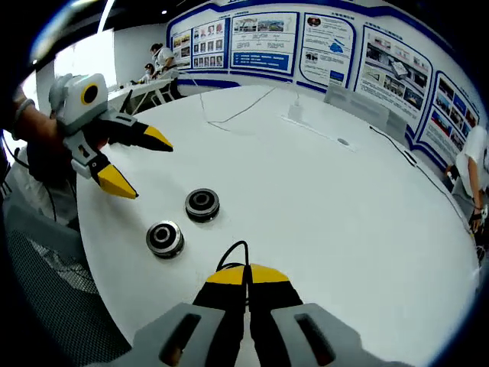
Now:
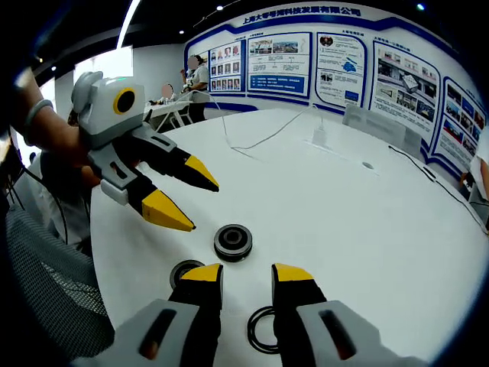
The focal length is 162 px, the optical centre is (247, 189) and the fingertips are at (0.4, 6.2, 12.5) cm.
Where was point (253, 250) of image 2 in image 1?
[221, 212]
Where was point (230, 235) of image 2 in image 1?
[199, 198]
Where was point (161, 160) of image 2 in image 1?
[125, 134]
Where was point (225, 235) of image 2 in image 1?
[195, 198]
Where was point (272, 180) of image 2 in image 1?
[243, 151]
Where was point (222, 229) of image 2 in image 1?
[192, 193]
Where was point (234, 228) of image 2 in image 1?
[203, 192]
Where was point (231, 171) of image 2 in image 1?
[205, 143]
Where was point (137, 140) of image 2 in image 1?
[104, 121]
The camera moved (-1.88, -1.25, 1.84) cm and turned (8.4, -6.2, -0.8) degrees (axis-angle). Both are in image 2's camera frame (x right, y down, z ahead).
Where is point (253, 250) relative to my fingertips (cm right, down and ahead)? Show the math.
Same point in image 1: (221, 212)
Lens distortion: too large to triangulate
Depth: about 17.6 cm
Right of the camera: about 0.7 cm
Down from the camera: about 7.1 cm
From the fingertips = (right, down, depth) - fingertips = (0.7, 7.1, 17.6) - (0.4, 6.2, 12.5) = (0.3, 0.9, 5.1) cm
Between the fingers? no
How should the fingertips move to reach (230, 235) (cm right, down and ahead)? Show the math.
Same point in image 1: (199, 198)
Lens distortion: too large to triangulate
Depth: about 17.0 cm
Right of the camera: about -1.8 cm
Down from the camera: about 5.1 cm
From the fingertips = (right, down, depth) - fingertips = (-1.8, 5.1, 17.0) - (0.4, 6.2, 12.5) = (-2.2, -1.1, 4.5) cm
Between the fingers? no
